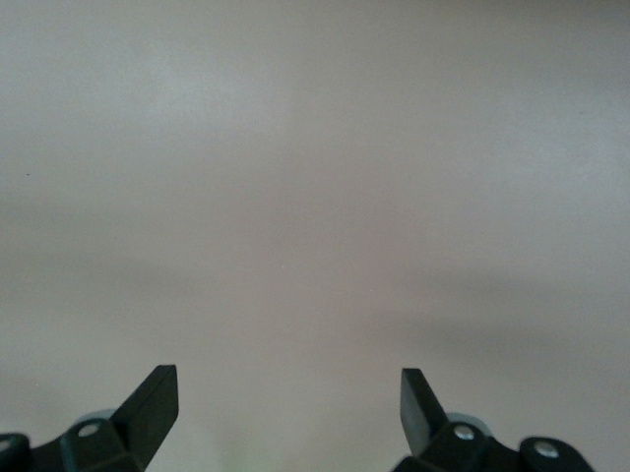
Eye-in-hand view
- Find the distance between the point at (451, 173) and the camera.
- 522 mm
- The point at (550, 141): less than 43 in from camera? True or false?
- true
